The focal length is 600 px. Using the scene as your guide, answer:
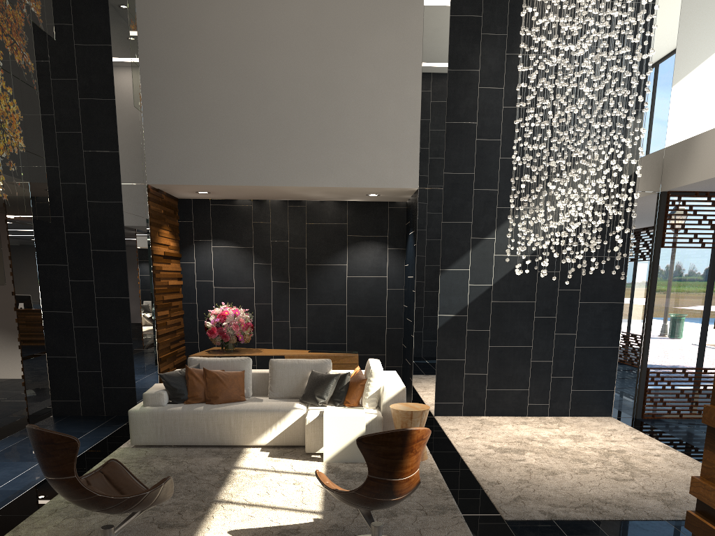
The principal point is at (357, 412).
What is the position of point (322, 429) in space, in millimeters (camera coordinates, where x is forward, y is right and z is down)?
(5940, -348, 168)

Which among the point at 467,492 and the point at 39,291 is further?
the point at 39,291

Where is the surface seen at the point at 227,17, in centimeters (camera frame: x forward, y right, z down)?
(673, -146, -443)

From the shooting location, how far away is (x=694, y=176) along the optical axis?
657 cm

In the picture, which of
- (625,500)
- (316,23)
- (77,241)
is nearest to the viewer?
(625,500)

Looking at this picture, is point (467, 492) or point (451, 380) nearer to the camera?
point (467, 492)

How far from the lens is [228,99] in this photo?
22.7 ft

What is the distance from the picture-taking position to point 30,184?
17.3ft

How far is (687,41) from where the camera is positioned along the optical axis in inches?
272

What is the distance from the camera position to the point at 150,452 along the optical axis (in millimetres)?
6057

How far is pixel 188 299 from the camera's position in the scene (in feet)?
28.4

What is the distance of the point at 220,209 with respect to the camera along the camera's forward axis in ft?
27.6

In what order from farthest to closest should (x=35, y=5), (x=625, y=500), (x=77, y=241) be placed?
(x=77, y=241) → (x=35, y=5) → (x=625, y=500)

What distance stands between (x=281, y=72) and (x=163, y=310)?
3.17 m

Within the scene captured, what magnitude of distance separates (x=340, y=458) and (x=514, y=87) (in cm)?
481

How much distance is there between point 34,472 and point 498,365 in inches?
211

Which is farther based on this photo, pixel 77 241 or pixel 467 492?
pixel 77 241

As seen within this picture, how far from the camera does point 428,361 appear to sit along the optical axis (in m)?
7.65

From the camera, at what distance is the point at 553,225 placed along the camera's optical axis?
6.26 metres

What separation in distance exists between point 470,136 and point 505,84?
0.67 metres

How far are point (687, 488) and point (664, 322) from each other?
10.5 ft

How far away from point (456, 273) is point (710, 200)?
3115mm

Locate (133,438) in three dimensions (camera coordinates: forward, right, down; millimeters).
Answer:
(6181, -2305, 268)
